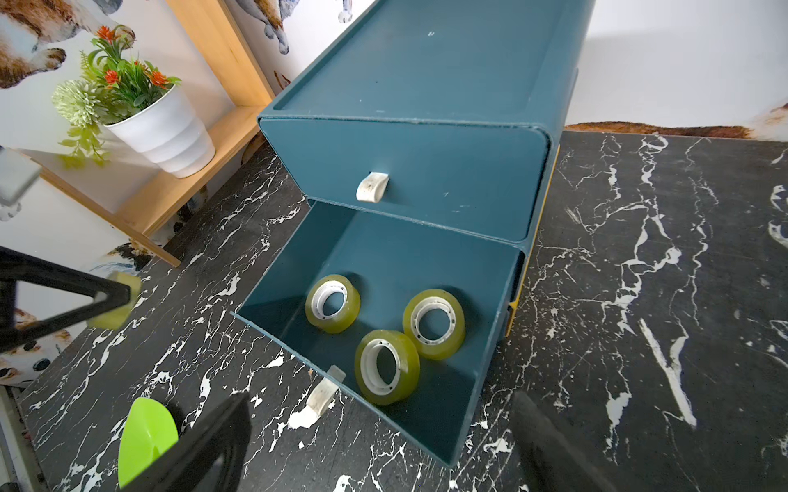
TCP advance needed to reach the bottom drawer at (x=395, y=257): 18 cm
TCP advance needed to reach the yellow-green tape roll at (x=381, y=392): 7 cm
